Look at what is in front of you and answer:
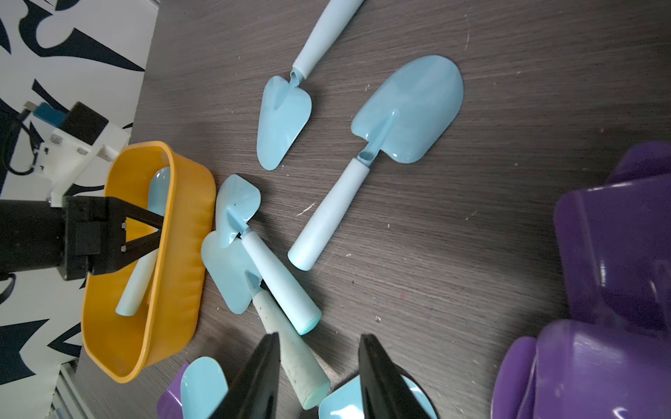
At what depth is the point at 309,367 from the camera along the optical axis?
180mm

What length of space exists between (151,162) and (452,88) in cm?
36.3

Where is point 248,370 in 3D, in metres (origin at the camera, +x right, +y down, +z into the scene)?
(-0.022, 0.044, 0.070)

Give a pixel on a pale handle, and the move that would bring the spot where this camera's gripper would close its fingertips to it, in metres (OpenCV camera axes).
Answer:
[294, 355], offset (-0.023, 0.057, 0.093)

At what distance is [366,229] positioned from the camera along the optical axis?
0.204 meters

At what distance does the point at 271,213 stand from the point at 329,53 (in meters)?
0.170

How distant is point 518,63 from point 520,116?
0.037m

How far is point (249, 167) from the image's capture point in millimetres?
285

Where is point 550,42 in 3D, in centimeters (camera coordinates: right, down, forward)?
(15.4, -10.7, 15.9)

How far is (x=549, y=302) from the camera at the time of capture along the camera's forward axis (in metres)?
0.142

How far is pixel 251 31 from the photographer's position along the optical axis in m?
0.318

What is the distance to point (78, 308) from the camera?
471mm

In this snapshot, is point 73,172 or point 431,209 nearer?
point 431,209

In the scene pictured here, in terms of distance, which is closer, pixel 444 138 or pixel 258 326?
pixel 444 138

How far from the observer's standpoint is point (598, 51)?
5.78 inches

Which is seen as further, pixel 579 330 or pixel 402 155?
pixel 402 155

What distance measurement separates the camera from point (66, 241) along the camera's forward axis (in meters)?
0.194

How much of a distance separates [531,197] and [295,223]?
18.8 centimetres
